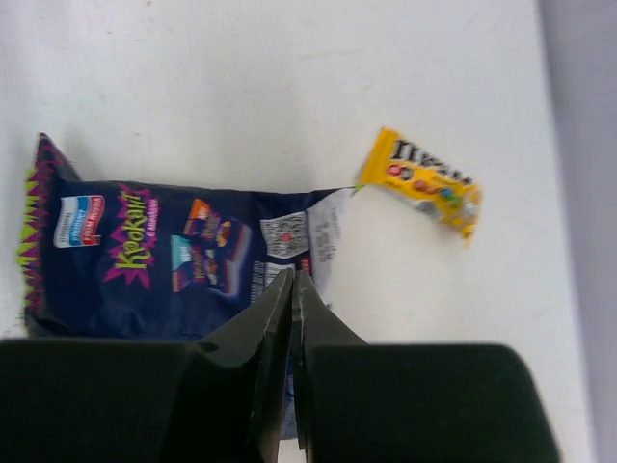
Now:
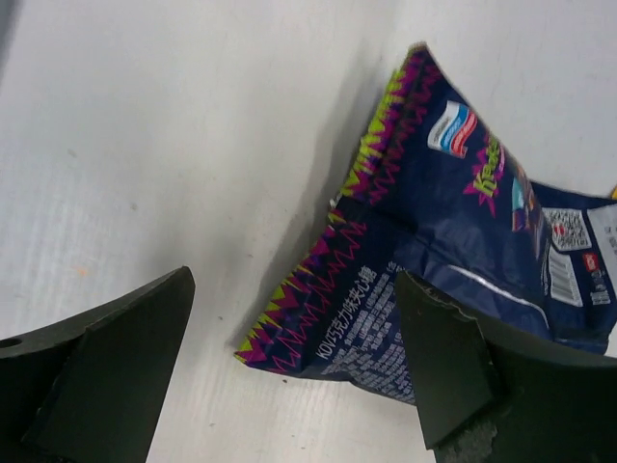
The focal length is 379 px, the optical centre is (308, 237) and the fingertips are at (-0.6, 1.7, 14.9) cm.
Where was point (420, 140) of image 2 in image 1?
[46, 243]
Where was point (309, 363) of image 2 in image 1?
out of view
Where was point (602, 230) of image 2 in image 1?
[314, 229]
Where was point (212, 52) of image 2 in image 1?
out of view
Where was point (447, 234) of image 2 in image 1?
[101, 327]
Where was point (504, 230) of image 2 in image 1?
[166, 295]
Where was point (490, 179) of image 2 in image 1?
[138, 252]
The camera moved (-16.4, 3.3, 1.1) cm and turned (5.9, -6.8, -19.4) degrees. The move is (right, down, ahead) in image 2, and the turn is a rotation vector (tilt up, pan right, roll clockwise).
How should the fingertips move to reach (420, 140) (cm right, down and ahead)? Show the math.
Match in image 1: (46, 243)
Lens distortion: small
Corrected for the turn = (46, 243) rotated by (-5.9, 6.8, 19.4) degrees = (113, 206)
Disparity in x = 113 - 420 = -307 px
Pixels from centre = 113 - 308 = -195 px
Depth = (focal length * move right - pixels from centre * move ahead) / disparity = (379 * (-16.4) - (-195) * 1.1) / (-307) = (-6215.6 - (-214.5)) / (-307) = -6001.1 / (-307) = 19.5 cm
Right of the camera = (x - centre x) * depth / focal length = (420 - 308) * 19.5 / 379 = 5.8 cm
Down from the camera = (y - centre y) * depth / focal length = (140 - 237) * 19.5 / 379 = -5.0 cm
Offset = (right, down, depth) - fingertips = (5.8, -5.0, 19.5) - (-0.6, 1.7, 14.9) = (6.4, -6.7, 4.6) cm
Between the fingers? no
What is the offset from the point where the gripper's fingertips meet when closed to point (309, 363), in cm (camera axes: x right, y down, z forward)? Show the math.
Match in image 1: out of view, so can't triangulate
Depth by eye: about 20.2 cm
Right of the camera = (x - centre x) * depth / focal length = (309 - 308) * 20.2 / 379 = 0.1 cm
Down from the camera = (y - centre y) * depth / focal length = (363 - 237) * 20.2 / 379 = 6.7 cm
Offset = (right, down, depth) - fingertips = (0.1, 6.7, 20.2) - (-0.6, 1.7, 14.9) = (0.7, 5.0, 5.3) cm
Between the fingers? no
